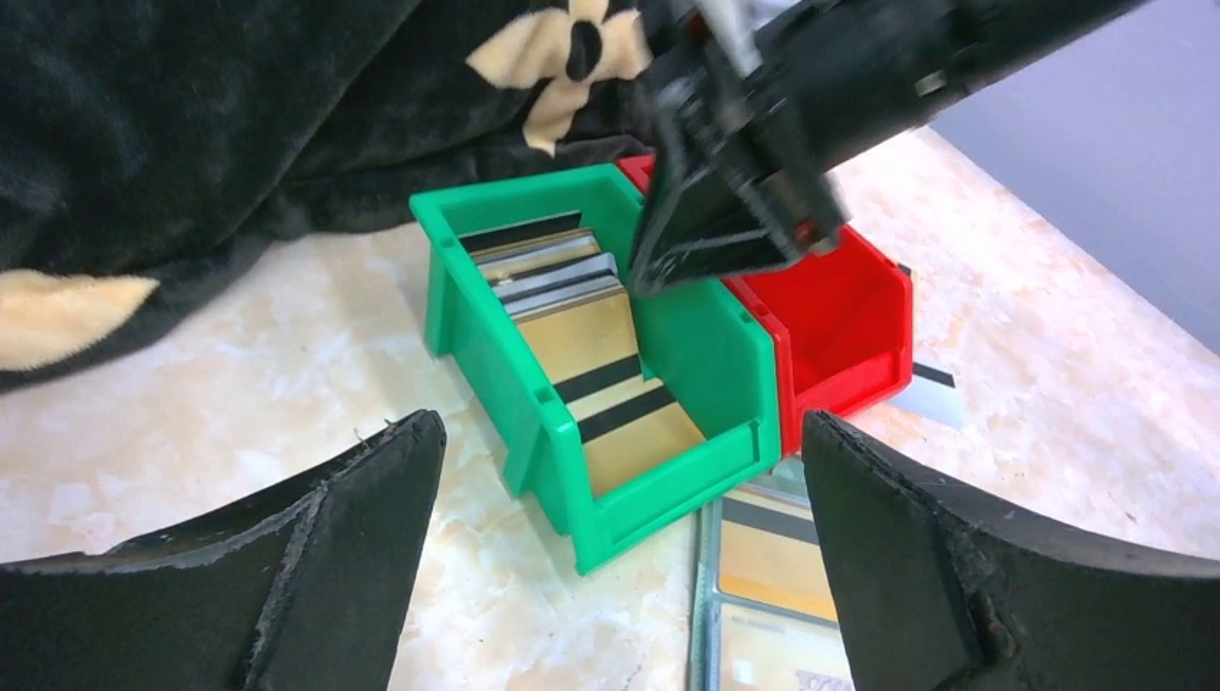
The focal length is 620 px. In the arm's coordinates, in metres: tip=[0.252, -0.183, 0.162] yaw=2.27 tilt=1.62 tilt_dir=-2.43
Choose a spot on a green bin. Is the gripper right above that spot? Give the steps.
Green bin: pixel (705, 344)
Where the gripper would land: (528, 634)
Error right in the picture ≈ 0.069 m
Error up in the picture ≈ 0.129 m
Picture right, in the arm's axes = (cos(yaw), sin(yaw)) = (cos(2.27), sin(2.27)) = (-0.644, 0.765)
Picture up, in the arm's axes = (-sin(yaw), cos(yaw)) = (-0.765, -0.644)
Move = error right × picture right + error up × picture up = 0.069 × (-0.644, 0.765) + 0.129 × (-0.765, -0.644) = (-0.143, -0.030) m
New position = tip + move = (0.252, -0.183) + (-0.143, -0.030) = (0.109, -0.213) m
Distance to move = √((-0.143)² + (-0.030)²) = 0.146 m
Lined up (within 0.02 m)? 0.146 ≥ 0.02, so no
